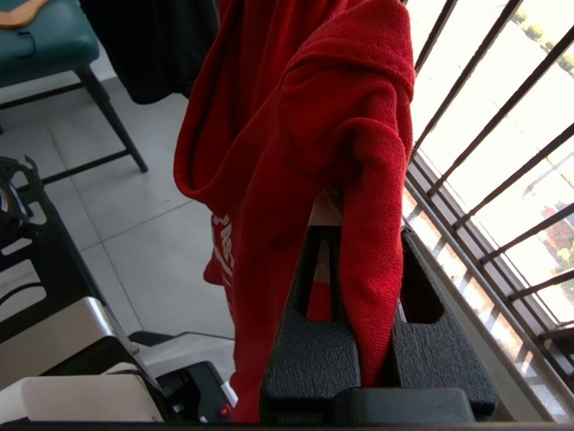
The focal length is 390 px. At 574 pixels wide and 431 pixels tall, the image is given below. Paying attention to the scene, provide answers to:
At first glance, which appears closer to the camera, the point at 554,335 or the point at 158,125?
the point at 554,335

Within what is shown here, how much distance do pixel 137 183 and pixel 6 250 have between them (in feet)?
3.35

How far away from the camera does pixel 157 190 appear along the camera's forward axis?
147.7 cm

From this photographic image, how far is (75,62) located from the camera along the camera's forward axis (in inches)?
38.35

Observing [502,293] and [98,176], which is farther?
[98,176]

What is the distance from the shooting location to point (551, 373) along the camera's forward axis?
0.95 metres

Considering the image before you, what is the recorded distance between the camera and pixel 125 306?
50.19 inches

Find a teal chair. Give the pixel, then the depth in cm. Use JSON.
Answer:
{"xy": [8, 42], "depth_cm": 91.8}

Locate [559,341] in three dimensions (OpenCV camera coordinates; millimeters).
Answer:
(718, 331, 942)

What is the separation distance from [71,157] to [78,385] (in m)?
1.36

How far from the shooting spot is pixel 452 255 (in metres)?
1.10

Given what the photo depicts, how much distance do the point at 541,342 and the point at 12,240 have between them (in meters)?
1.16

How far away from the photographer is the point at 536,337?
97.0cm

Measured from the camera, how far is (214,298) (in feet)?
4.25

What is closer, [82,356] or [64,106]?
[82,356]

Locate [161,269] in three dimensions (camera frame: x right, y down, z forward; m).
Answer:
(-0.412, 0.179, 1.338)

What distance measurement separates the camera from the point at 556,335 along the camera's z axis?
3.048 feet

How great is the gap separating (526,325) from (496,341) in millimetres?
89
